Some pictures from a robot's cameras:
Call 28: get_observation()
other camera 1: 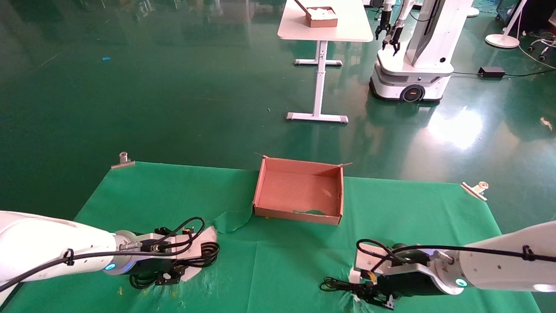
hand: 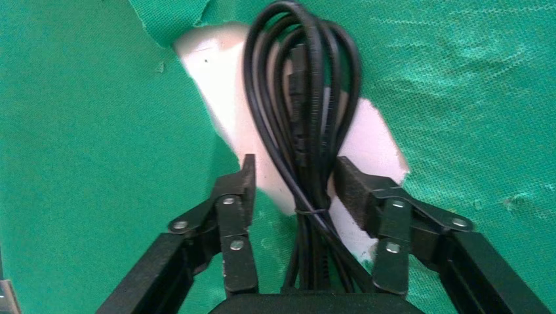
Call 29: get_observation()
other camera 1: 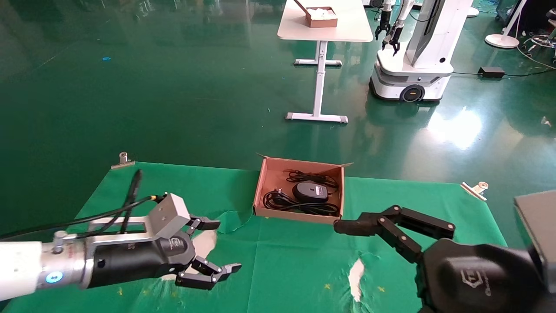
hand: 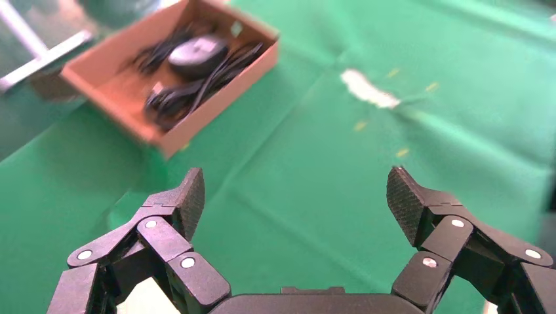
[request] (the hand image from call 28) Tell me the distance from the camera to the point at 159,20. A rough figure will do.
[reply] 17 cm
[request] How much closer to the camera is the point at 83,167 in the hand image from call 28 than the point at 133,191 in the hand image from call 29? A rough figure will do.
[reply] 10 cm
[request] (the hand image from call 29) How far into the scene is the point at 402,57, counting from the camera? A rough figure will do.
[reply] 49 cm
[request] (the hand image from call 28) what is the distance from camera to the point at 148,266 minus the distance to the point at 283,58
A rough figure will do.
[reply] -7 cm
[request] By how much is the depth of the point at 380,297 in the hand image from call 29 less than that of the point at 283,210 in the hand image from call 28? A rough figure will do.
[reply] 12 cm
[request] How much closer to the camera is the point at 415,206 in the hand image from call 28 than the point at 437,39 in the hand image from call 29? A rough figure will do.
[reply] 40 cm
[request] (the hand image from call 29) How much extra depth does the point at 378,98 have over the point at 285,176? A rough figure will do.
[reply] 7 cm
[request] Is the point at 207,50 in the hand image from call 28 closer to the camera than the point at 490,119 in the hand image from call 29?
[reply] Yes
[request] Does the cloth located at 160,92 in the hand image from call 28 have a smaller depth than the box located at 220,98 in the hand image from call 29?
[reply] Yes
